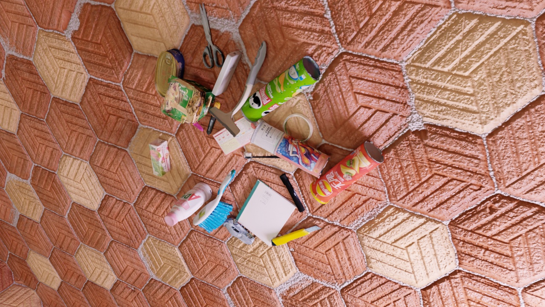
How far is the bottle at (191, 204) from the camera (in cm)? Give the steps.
Opposite edges: (166, 224), (208, 185)
Real size across the line of sight ≈ 18.7 cm
Size in the image = √((208 - 166)² + (224 - 185)²) = 57 px
Focal length ≈ 390 px
Depth = focal length · real size / size in the image = 390 · 18.7 / 57 = 127.9 cm
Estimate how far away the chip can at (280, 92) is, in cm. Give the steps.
Opposite edges: (244, 116), (317, 64)
Real size across the line of sight ≈ 23.7 cm
Size in the image = √((317 - 244)² + (116 - 64)²) = 90 px
Depth = focal length · real size / size in the image = 390 · 23.7 / 90 = 102.7 cm
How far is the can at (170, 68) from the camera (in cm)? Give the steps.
Opposite edges: (164, 51), (164, 96)
Real size across the line of sight ≈ 13.8 cm
Size in the image = 96 - 51 = 45 px
Depth = focal length · real size / size in the image = 390 · 13.8 / 45 = 119.6 cm
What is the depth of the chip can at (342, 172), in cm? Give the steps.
Opposite edges: (313, 196), (379, 149)
Real size across the line of sight ≈ 21.8 cm
Size in the image = √((379 - 313)² + (196 - 149)²) = 81 px
Depth = focal length · real size / size in the image = 390 · 21.8 / 81 = 105.0 cm
